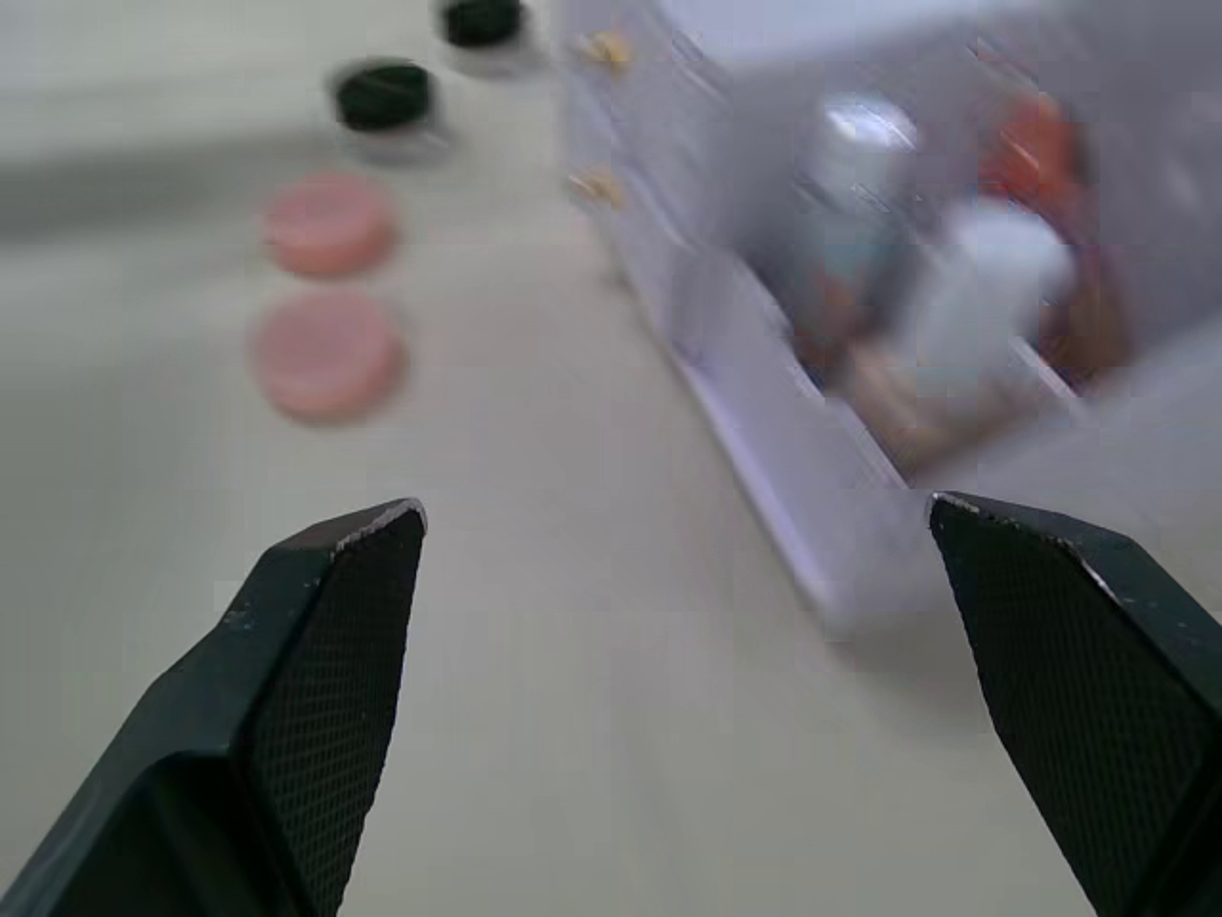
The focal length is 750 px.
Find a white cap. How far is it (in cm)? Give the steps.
Position in the image: (863, 138)
Endpoints: (816, 139), (907, 162)
Size in pixels = sqrt((907 - 816)**2 + (162 - 139)**2) = 94 px
Actual size ~ 2.5 cm
Depth = focal length * actual size / size in pixels = 750 * 2.5 / 94 = 19.9 cm
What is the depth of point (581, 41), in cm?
29.0
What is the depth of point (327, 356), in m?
0.293
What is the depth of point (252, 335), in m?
0.304
